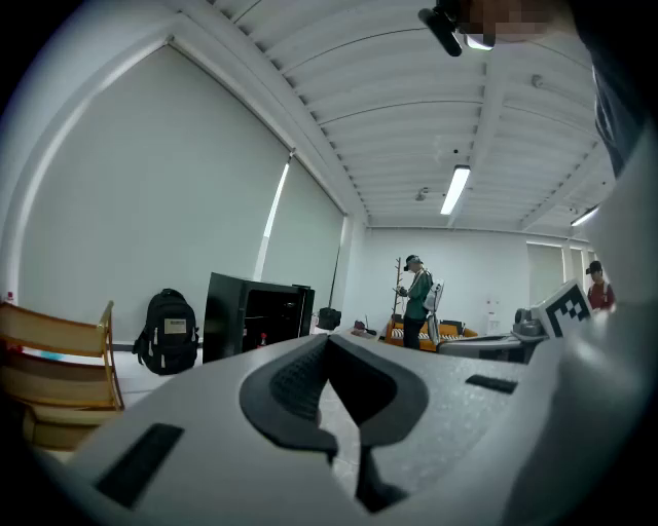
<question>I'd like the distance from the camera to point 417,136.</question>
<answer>roughly 138.8cm</answer>
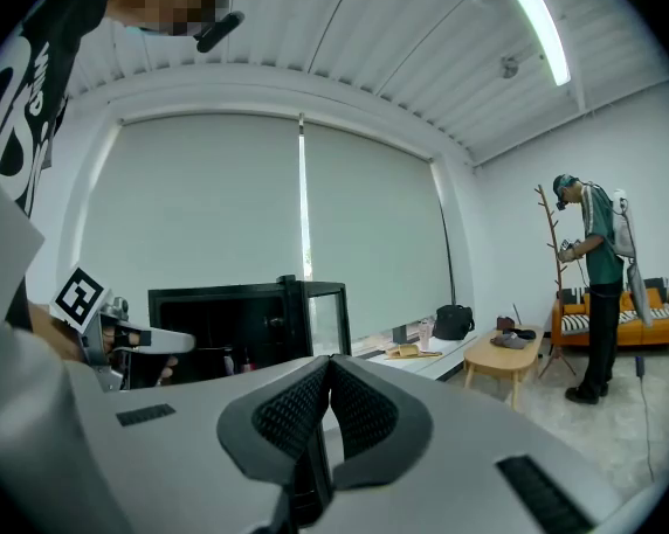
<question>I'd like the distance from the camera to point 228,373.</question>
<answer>roughly 55.1cm</answer>
